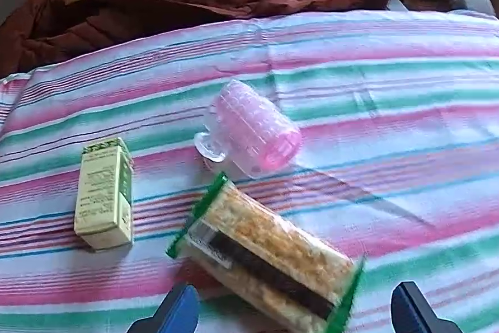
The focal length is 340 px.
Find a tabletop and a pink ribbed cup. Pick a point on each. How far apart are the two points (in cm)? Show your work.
Tabletop: pixel (414, 150), depth ≈ 24.4 cm
Pink ribbed cup: pixel (254, 133), depth ≈ 21.6 cm
Offset across the image ≈ 11.5 cm
Depth offset = 24.4 - 21.6 = 2.8 cm
Total distance = √(offset across the image² + depth offset²) = √(11.5² + 2.8²) = 11.8 cm
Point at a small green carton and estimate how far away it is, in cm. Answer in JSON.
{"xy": [104, 193], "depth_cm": 19.2}
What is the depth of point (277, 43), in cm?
31.2
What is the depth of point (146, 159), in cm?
24.3
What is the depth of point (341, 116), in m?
0.262
